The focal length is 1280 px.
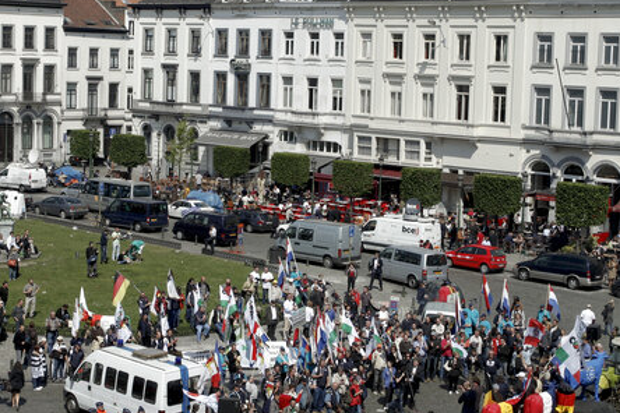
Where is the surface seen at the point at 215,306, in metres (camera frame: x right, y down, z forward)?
(-3.51, 3.73, 47.88)

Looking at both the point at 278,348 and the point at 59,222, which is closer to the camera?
the point at 278,348

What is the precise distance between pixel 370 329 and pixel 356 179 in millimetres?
34878

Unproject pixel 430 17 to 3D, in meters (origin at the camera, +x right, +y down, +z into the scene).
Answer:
(6.86, -10.74, 72.56)

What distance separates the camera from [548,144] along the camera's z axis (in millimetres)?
67177

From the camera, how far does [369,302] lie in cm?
4634

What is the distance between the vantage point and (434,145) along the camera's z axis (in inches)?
2852

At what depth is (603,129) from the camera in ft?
215

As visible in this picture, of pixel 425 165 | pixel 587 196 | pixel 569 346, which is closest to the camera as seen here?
pixel 569 346

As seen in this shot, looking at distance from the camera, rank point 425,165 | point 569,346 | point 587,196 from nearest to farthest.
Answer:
point 569,346, point 587,196, point 425,165

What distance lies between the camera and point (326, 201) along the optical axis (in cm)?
7167

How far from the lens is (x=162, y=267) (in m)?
55.9

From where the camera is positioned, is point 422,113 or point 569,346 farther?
point 422,113

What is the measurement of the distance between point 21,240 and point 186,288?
1033 centimetres

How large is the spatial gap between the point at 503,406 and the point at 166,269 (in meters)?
28.7

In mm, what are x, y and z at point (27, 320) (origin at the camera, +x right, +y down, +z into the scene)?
(-9810, 3956, 44879)

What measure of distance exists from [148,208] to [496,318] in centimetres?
2799

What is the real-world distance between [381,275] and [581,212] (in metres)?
12.9

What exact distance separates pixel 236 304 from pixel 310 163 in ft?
113

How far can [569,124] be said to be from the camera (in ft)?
219

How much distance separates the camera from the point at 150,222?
216ft

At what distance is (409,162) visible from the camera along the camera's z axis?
73.7m

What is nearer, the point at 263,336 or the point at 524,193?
the point at 263,336
